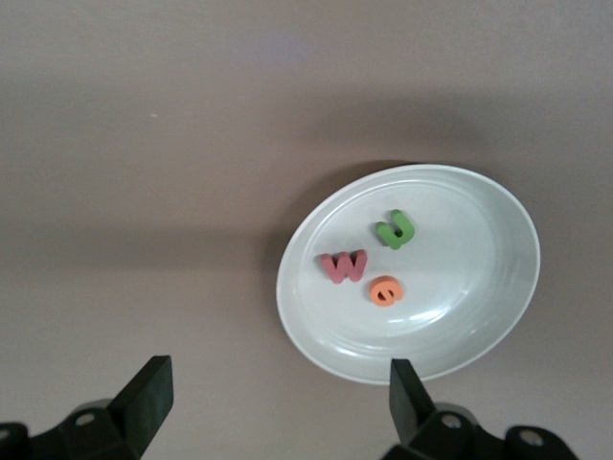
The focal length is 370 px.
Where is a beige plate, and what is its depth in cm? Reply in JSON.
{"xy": [498, 316], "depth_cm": 30.4}
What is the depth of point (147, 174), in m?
0.257
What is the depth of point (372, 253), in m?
0.287
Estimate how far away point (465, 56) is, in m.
0.231
